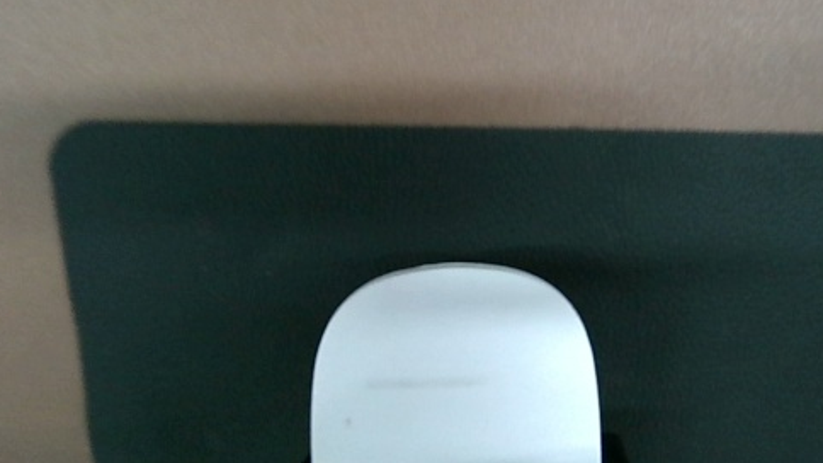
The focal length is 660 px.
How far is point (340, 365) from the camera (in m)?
0.13
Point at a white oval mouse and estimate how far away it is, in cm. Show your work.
Location: (458, 395)
Edge pixels: (312, 440), (599, 440)
Apparent size = 599 − 312 = 287 px
True size ≈ 5.9 cm
Depth = focal length × true size / apparent size = 660 × 5.9 / 287 = 13.6 cm
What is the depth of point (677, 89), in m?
0.14
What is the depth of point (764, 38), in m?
0.14
